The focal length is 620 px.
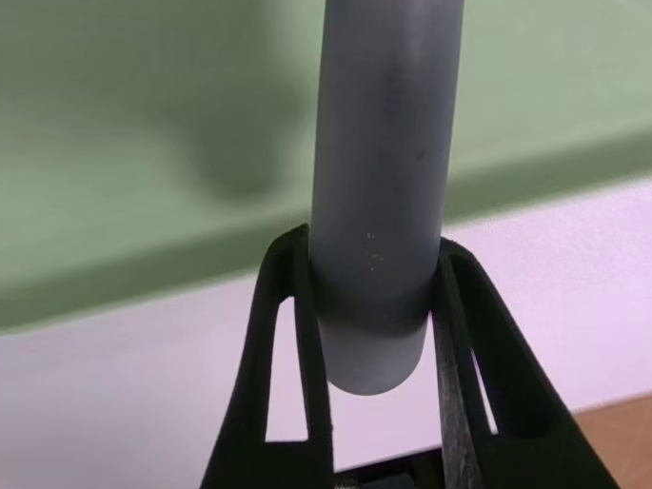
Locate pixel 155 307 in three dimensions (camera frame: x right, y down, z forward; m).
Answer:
(-0.050, 0.019, 0.179)

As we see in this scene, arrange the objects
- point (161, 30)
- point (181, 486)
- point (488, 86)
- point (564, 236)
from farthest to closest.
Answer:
point (181, 486), point (564, 236), point (488, 86), point (161, 30)

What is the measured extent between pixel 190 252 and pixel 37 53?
0.059 metres

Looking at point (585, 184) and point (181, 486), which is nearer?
point (585, 184)

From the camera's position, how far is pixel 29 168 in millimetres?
141

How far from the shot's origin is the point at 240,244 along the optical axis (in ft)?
0.529

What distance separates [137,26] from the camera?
12.5 centimetres

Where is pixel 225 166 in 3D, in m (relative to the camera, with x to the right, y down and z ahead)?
(-0.024, -0.019, 0.149)

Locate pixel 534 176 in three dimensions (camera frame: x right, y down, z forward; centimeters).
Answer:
(5.5, -1.8, 16.5)

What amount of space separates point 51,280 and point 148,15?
76mm

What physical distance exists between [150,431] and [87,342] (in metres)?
0.052

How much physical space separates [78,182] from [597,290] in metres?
0.168

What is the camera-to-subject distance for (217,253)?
6.33 inches

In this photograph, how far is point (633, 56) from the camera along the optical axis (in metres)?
0.150

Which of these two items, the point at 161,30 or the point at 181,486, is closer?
the point at 161,30

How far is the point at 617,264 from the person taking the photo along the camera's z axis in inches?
8.00

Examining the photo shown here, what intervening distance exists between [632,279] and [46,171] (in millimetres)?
184

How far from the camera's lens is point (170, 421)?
21.6 centimetres

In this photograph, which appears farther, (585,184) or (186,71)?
(585,184)

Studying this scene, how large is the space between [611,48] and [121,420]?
0.614ft

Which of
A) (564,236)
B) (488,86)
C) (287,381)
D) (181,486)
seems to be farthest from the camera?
(181,486)

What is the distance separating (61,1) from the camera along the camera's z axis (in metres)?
0.119

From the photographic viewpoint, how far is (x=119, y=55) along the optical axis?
0.419ft
